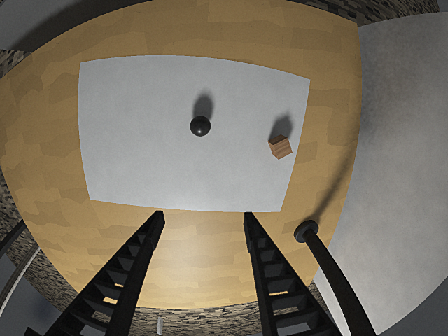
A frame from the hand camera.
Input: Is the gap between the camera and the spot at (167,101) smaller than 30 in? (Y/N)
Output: Y.
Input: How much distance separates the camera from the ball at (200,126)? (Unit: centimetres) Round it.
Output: 33
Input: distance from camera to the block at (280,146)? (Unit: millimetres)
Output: 375
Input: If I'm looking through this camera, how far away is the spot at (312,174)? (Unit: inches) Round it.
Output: 18
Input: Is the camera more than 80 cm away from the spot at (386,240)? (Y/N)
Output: N.
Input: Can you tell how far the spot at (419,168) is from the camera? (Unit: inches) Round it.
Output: 10
